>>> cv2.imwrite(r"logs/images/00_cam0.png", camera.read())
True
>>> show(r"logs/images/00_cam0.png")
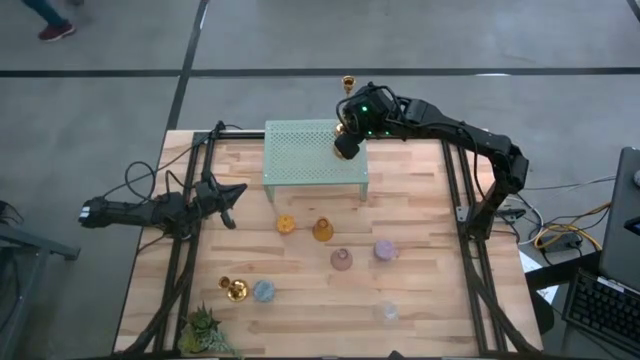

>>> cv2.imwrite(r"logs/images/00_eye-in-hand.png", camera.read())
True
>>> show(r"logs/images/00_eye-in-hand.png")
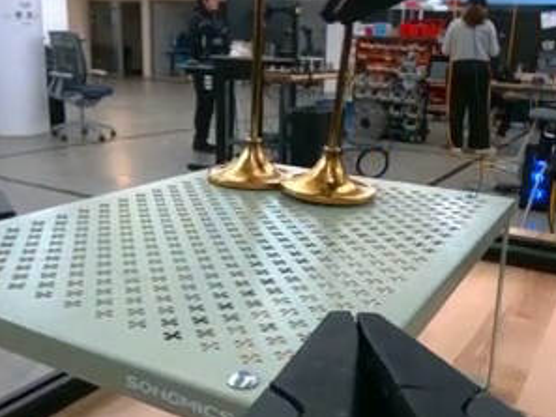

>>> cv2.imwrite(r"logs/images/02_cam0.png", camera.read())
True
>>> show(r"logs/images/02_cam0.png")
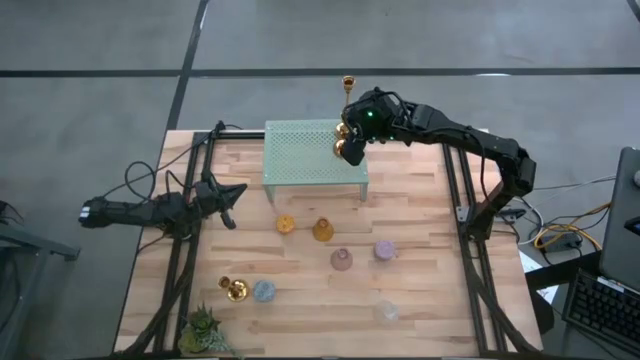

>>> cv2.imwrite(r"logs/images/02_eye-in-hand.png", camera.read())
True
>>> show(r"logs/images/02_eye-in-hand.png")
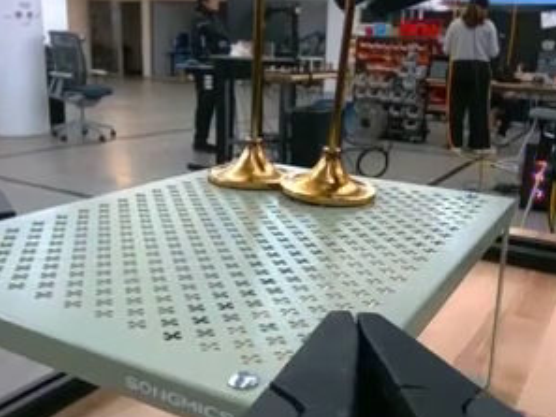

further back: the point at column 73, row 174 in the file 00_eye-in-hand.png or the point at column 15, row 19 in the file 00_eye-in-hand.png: The point at column 15, row 19 in the file 00_eye-in-hand.png
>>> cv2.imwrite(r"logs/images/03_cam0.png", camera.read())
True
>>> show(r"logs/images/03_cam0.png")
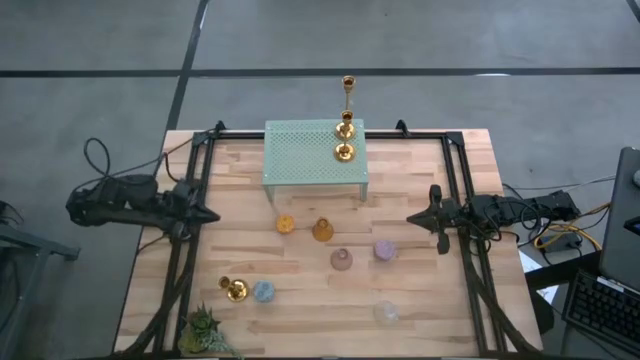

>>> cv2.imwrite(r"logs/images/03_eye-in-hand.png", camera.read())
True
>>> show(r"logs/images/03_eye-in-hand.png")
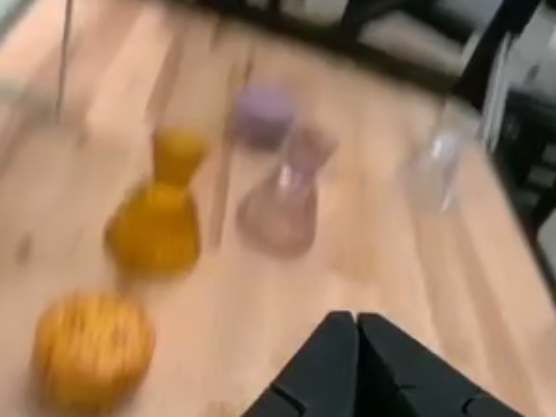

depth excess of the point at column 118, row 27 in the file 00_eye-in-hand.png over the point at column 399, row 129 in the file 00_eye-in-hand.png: 0.7 meters
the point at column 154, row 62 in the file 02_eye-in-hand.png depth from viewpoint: 4.9 meters
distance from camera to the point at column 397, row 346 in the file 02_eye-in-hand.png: 0.1 meters
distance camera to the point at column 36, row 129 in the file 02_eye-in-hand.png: 4.4 meters
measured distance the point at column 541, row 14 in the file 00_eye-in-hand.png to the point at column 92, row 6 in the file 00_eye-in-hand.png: 3.3 meters
